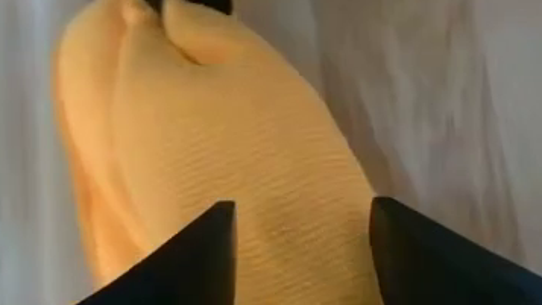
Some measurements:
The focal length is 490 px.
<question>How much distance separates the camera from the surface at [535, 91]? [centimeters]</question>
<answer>The surface at [535, 91] sits about 12.7 centimeters away.</answer>
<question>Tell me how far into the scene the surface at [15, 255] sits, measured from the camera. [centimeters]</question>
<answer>The depth is 21.3 centimeters.</answer>
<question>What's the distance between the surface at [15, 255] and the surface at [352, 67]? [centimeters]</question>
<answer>Estimated: 16.7 centimeters.</answer>
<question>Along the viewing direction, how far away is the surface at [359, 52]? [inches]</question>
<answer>Depth: 5.8 inches.</answer>
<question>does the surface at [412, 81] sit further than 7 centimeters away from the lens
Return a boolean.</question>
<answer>True</answer>
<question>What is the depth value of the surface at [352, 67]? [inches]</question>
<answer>5.9 inches from the camera.</answer>
